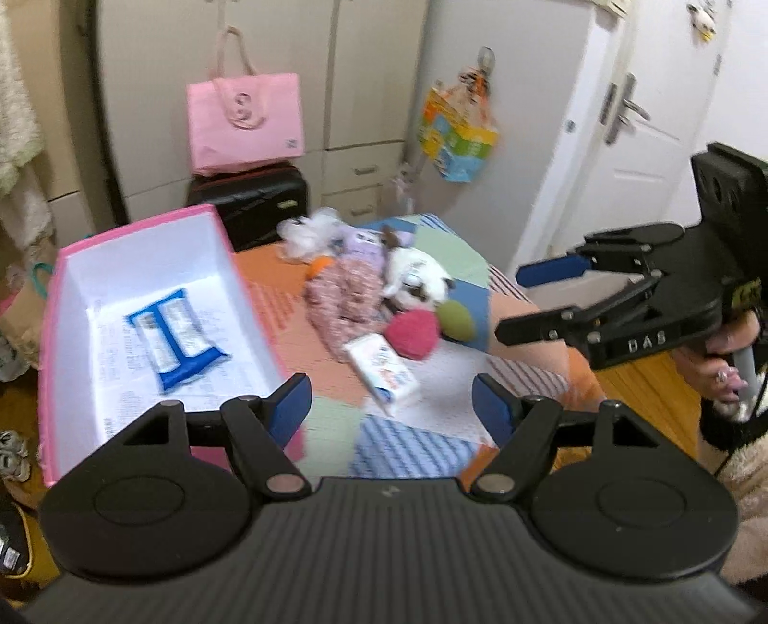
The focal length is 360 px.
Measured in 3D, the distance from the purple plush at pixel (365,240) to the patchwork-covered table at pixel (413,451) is 28.7 centimetres.
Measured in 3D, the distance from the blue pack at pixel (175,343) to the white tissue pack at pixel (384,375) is 22.5 centimetres.
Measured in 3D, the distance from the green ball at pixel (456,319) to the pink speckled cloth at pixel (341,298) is 13.2 centimetres.
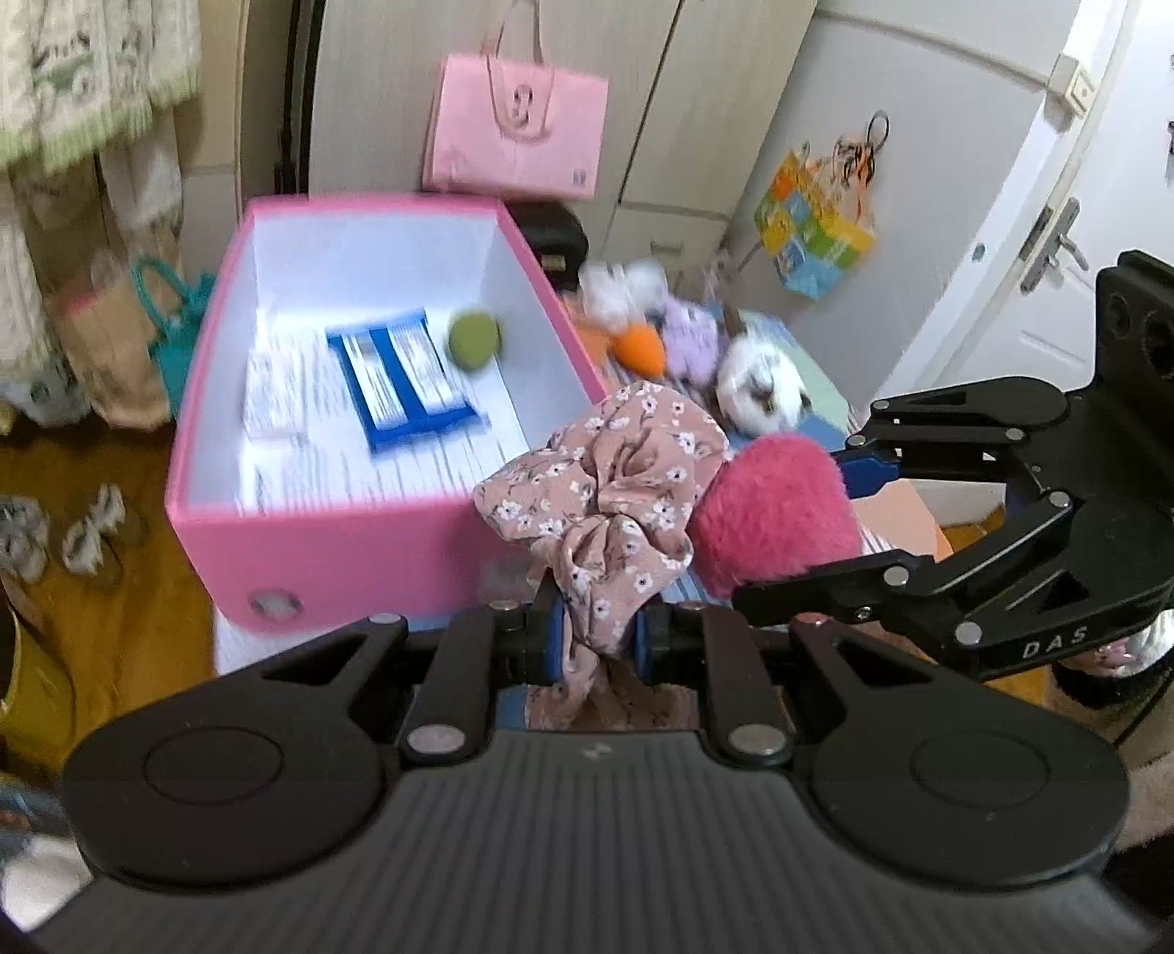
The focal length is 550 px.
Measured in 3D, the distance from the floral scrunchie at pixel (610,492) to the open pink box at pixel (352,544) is 10.9 centimetres.
